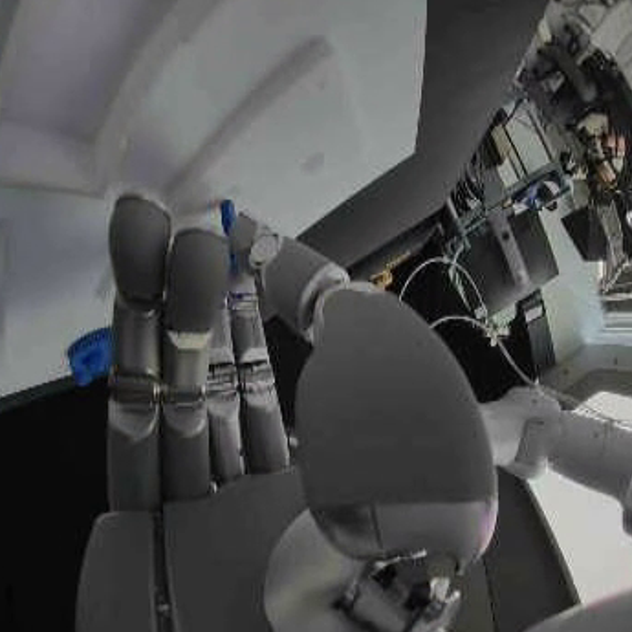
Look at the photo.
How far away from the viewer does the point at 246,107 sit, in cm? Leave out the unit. 8.4
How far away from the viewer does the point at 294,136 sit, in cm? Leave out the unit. 11.3
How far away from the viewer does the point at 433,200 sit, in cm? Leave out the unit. 44.2
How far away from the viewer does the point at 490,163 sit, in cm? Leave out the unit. 100.4
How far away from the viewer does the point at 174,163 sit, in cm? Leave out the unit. 8.7
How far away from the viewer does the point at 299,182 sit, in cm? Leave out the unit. 15.5
